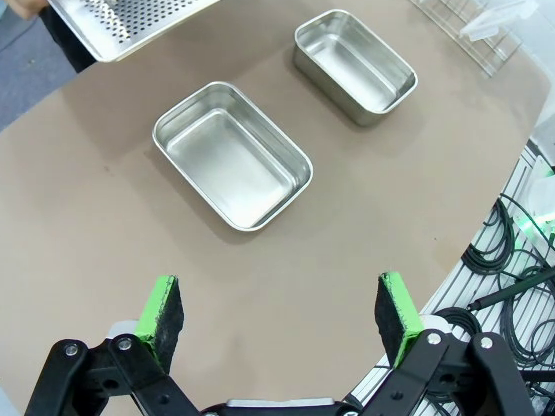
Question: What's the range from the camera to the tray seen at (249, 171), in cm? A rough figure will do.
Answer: 48

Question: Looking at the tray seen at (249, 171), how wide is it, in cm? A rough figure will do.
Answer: 13

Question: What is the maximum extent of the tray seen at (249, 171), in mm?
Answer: 190

